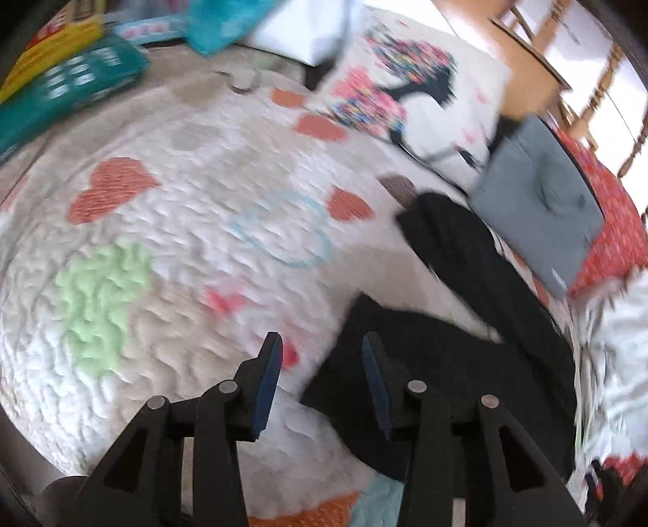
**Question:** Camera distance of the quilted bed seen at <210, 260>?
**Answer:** It's 0.171 m away.

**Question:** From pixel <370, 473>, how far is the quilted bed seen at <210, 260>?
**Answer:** Around 0.191 m.

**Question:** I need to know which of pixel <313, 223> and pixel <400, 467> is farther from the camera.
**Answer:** Pixel <313, 223>, by depth.

